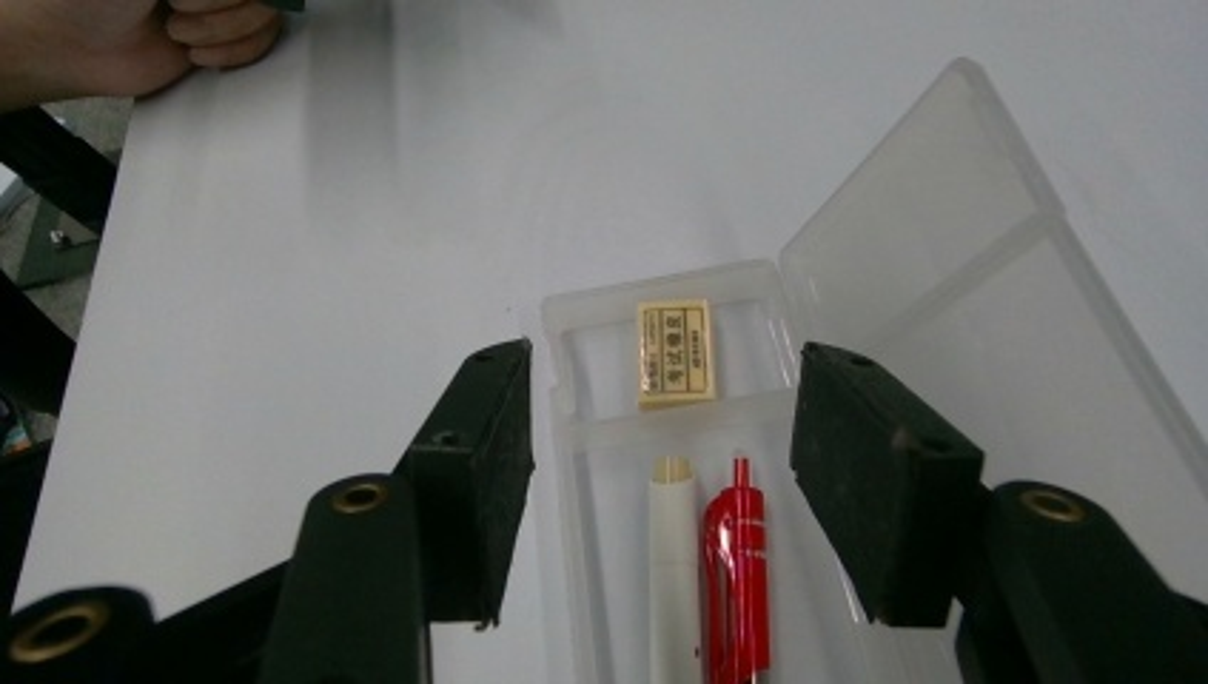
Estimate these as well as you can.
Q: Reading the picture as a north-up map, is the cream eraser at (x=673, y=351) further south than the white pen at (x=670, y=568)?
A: no
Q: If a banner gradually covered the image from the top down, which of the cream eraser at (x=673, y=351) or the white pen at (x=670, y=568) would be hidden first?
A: the cream eraser
